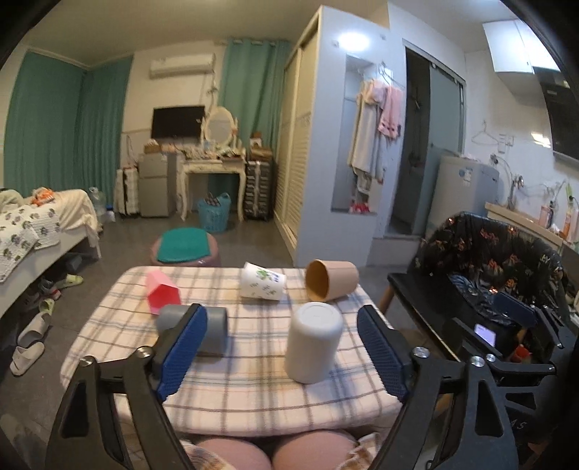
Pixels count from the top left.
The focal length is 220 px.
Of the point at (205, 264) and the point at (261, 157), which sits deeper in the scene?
the point at (261, 157)

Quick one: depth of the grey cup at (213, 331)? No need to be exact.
27 cm

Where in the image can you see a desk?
(253, 397)

